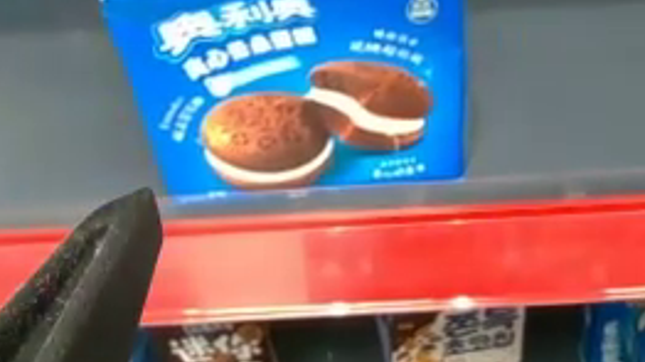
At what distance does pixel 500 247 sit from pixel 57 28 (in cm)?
25.7

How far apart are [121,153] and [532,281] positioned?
165 mm

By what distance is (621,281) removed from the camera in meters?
0.26

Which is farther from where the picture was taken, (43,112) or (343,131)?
(43,112)

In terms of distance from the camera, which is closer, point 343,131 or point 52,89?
point 343,131

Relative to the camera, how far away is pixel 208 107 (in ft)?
0.87

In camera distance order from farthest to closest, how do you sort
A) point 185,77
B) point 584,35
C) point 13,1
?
point 13,1
point 584,35
point 185,77

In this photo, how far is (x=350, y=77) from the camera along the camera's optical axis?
0.841 feet

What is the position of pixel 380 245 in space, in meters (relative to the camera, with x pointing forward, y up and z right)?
(0.270, -0.022, 0.020)

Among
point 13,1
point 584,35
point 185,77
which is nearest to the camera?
point 185,77

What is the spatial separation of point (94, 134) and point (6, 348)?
254mm

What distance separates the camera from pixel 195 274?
0.29m

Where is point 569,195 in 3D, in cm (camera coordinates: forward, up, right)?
(26.3, -0.5, 8.3)

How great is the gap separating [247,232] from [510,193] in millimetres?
90

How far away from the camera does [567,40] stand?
34.2 centimetres

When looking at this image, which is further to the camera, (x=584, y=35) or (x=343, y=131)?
(x=584, y=35)

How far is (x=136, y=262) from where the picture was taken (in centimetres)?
11.7

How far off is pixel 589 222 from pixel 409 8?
3.52 inches

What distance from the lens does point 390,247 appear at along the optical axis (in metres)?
0.27

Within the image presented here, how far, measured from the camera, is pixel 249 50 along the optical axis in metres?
0.25

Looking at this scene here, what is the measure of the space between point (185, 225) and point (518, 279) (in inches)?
4.50

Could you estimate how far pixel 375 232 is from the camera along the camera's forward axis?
0.27 metres

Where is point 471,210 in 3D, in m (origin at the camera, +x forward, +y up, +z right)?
(0.266, -0.010, 0.050)
